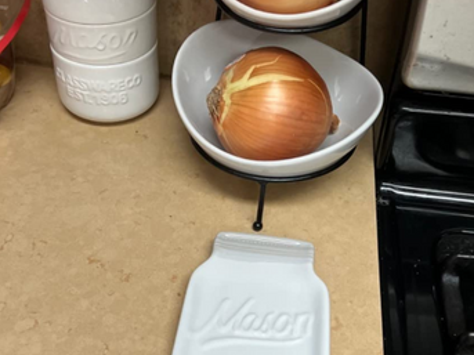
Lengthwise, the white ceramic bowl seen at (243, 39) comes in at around 15.2 cm.
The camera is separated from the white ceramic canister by 74.3 cm.
